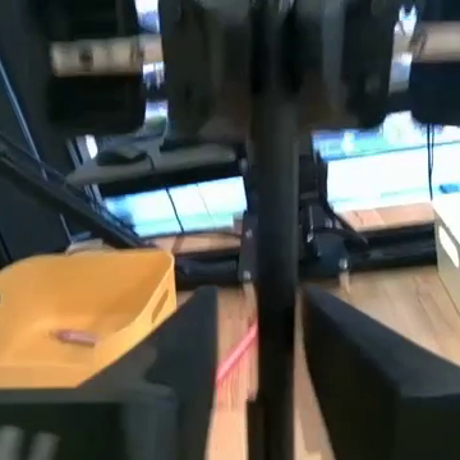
* **the orange bin at <99, 294> along-axis offset from the gripper tips (mm):** 301
* **the orange bin at <99, 294> left/right from fingers (mm):** left 149
